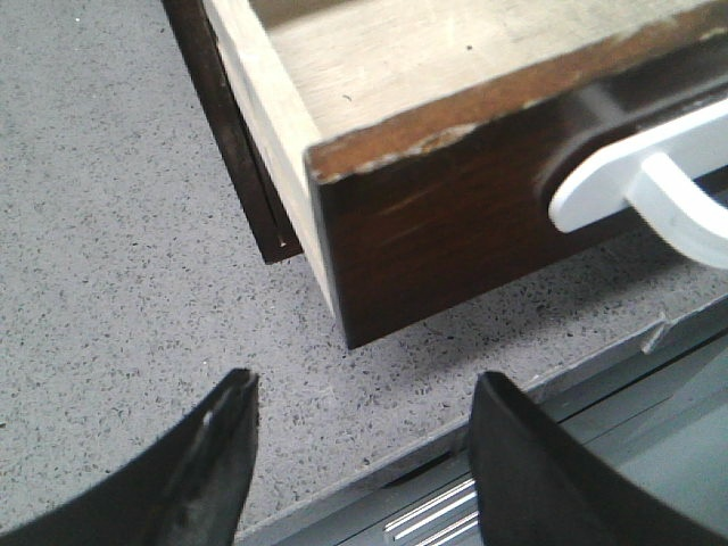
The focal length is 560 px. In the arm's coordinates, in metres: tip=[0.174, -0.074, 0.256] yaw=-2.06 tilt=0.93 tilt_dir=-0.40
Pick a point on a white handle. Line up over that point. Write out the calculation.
White handle: at (637, 183)
Going straight down, the gripper lands at: (389, 515)
Error right in the picture ≈ 0.066 m
Error up in the picture ≈ 0.053 m
Picture right, in the arm's axes = (cos(yaw), sin(yaw)) = (cos(-2.06), sin(-2.06)) = (-0.470, -0.883)
Picture up, in the arm's axes = (-sin(yaw), cos(yaw)) = (0.883, -0.470)
Move = error right × picture right + error up × picture up = 0.066 × (-0.470, -0.883) + 0.053 × (0.883, -0.470) = (0.016, -0.083) m
Target = tip + move = (0.174, -0.074) + (0.016, -0.083) = (0.190, -0.157) m
Length of the move = √(0.016² + (-0.083)²) = 0.085 m
Lined up before the move (within 0.02 m)? 0.085 ≥ 0.02, so no
